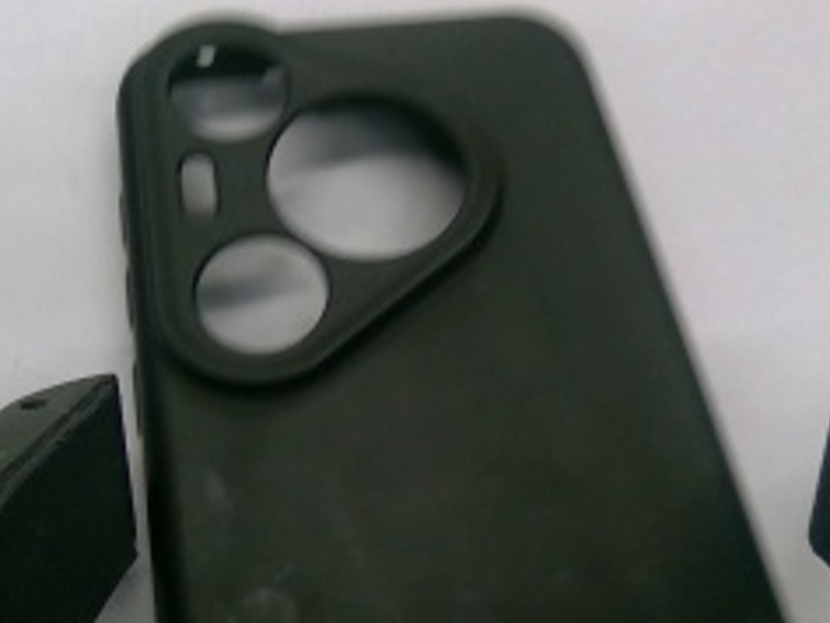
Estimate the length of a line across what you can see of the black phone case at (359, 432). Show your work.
True size ≈ 7.5 cm
Endpoints: (143, 451), (702, 403)
Size in the image = √((702 - 143)² + (451 - 403)²) = 561 px
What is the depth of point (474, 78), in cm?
12.3
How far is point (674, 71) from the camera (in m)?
0.141
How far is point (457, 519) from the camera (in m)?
0.095
